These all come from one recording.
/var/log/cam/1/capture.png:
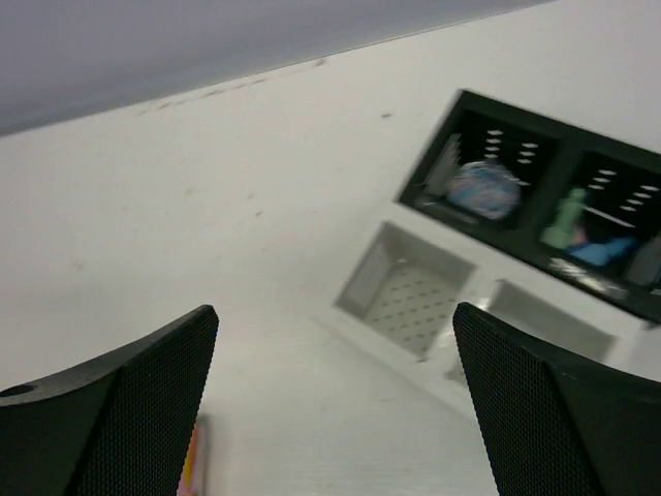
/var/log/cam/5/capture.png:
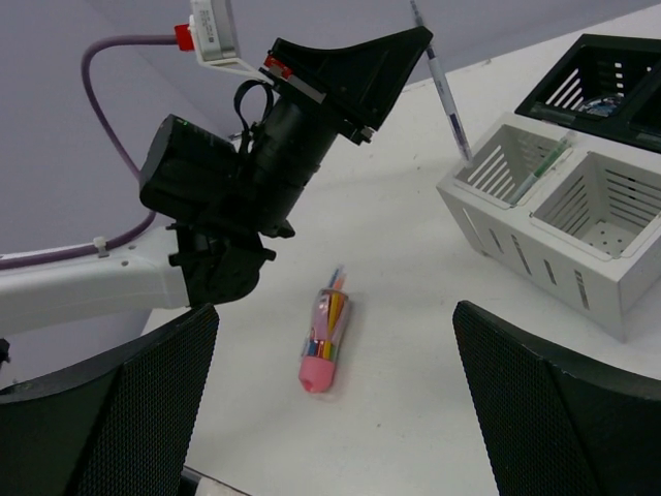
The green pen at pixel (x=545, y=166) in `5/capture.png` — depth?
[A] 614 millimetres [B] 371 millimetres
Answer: B
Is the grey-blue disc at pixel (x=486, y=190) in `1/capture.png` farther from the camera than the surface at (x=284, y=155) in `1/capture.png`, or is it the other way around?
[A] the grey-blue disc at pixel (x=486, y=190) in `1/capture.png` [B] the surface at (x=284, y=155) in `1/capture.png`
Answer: B
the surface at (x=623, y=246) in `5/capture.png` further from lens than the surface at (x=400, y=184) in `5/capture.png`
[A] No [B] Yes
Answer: A
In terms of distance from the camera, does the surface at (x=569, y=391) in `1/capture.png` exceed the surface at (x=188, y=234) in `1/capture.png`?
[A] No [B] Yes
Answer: A
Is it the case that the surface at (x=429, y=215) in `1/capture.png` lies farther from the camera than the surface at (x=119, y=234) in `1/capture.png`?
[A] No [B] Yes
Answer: A
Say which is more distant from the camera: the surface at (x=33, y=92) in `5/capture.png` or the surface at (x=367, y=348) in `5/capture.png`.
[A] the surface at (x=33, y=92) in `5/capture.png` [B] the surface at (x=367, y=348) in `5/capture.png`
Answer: A
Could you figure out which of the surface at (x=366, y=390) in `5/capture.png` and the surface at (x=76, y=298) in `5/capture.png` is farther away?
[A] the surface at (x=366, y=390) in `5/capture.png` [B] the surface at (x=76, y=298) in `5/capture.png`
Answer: A
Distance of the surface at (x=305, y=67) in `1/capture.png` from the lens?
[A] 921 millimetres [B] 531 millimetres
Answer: B
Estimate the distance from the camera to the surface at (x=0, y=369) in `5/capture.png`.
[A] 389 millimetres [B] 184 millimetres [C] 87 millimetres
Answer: A
